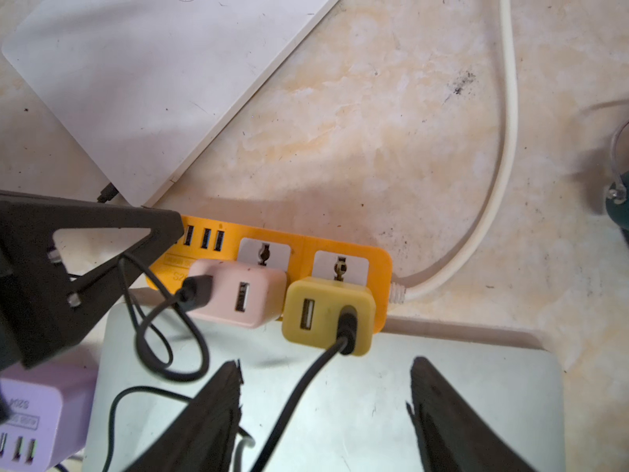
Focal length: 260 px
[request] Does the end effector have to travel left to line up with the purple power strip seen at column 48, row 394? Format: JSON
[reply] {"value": true}
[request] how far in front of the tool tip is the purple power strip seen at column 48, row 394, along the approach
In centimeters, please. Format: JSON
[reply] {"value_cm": 4.6}
